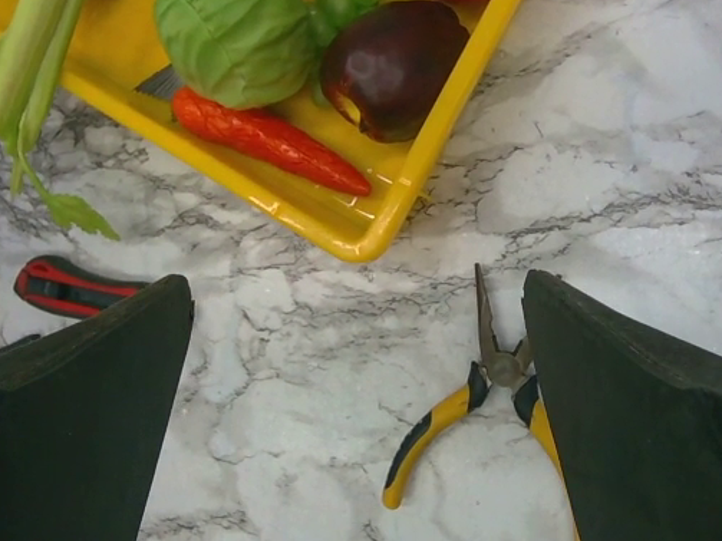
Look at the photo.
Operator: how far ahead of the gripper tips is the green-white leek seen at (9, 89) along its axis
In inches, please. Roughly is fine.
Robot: roughly 8 in
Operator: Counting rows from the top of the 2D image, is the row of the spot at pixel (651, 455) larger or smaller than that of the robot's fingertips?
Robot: larger
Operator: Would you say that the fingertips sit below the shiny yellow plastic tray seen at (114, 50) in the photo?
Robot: yes
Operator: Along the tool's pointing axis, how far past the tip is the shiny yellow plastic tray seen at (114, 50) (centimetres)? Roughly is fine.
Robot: roughly 30 cm
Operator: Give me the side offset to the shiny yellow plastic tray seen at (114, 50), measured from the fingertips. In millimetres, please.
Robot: left by 200 mm
